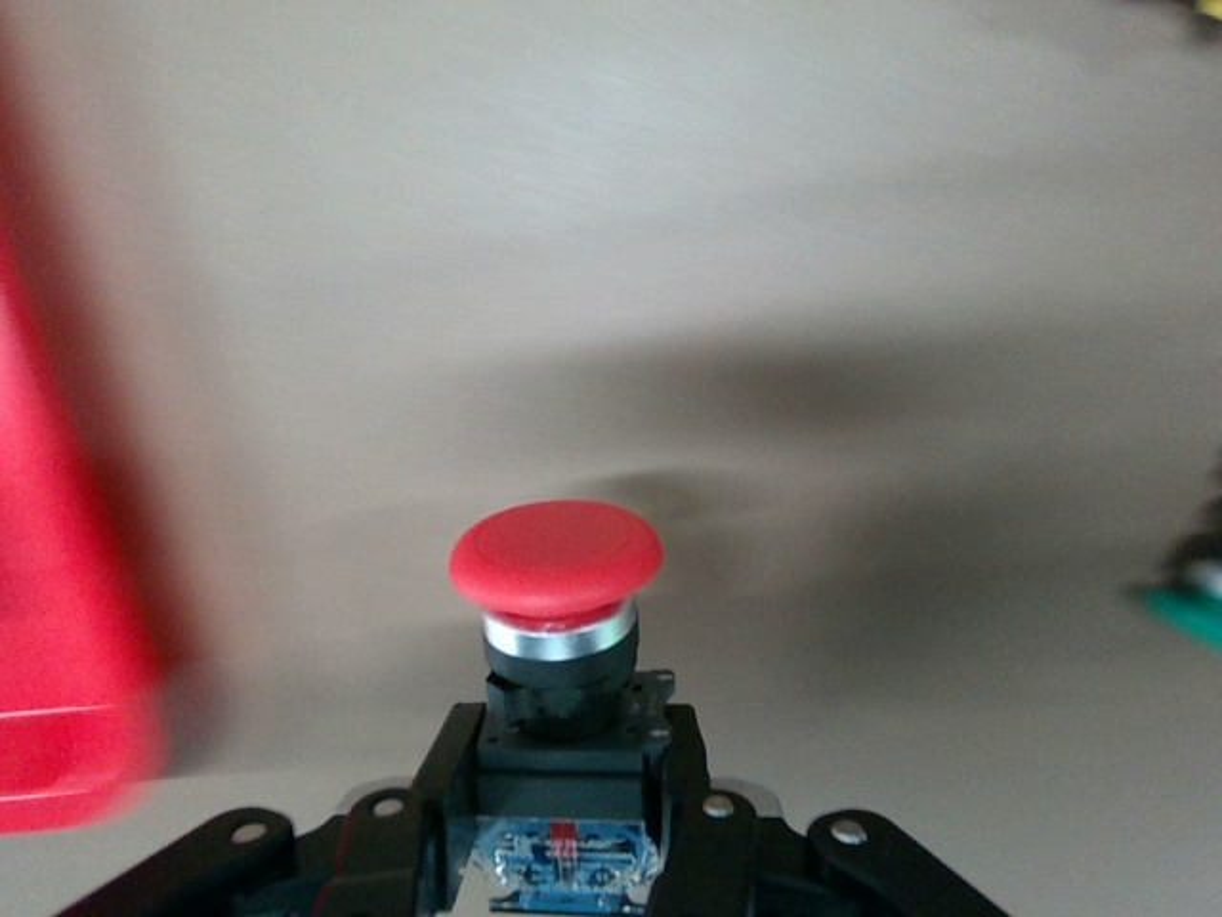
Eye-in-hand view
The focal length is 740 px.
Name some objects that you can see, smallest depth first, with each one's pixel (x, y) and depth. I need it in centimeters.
- red plastic object: [552, 562]; 12.8 cm
- red plastic object: [79, 721]; 23.6 cm

